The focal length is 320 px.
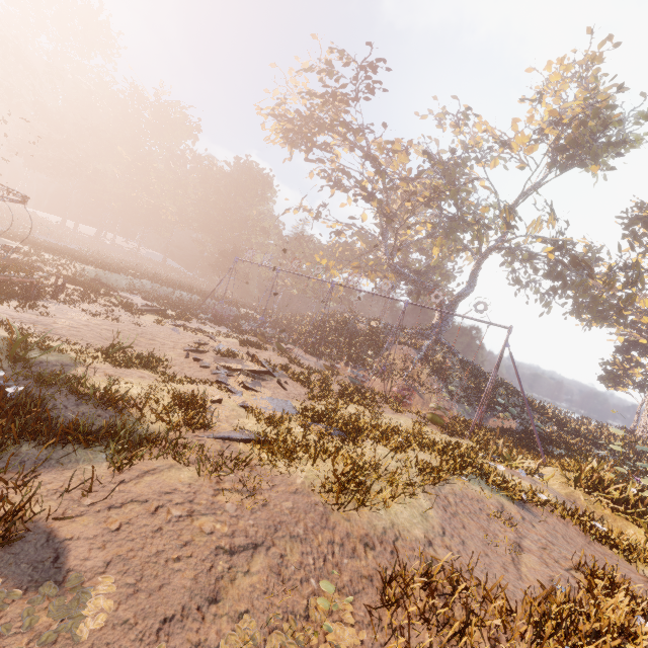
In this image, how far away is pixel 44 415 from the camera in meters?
5.85

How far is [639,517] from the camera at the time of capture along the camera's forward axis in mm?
10273

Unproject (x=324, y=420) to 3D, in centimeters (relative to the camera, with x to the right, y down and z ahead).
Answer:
(2, 324, 1087)

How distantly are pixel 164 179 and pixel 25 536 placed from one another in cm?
8053

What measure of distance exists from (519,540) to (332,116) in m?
33.4

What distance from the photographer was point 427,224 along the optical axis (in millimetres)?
35875

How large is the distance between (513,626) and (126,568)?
5.19 meters

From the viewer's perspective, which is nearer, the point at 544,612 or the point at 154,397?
the point at 544,612

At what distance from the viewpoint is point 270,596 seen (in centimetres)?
400

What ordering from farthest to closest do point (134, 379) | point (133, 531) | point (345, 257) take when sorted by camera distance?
1. point (345, 257)
2. point (134, 379)
3. point (133, 531)

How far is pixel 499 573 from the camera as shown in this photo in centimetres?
593

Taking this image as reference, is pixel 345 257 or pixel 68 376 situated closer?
pixel 68 376

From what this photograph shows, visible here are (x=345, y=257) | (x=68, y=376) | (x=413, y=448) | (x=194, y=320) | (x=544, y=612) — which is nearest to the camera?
(x=544, y=612)

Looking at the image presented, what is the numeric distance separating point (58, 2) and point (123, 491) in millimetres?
83355

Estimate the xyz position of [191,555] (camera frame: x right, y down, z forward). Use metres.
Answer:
(-1.64, 2.86, 4.01)

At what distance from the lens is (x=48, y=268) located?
23.2 meters

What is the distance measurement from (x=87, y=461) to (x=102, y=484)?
0.65 m

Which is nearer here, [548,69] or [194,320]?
[194,320]

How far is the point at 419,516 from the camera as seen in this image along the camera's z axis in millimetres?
6707

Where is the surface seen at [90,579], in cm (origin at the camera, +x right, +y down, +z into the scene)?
(-239, 262, 332)

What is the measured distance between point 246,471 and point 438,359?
1012 inches

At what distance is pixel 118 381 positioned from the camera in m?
8.33

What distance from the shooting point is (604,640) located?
4.48 m
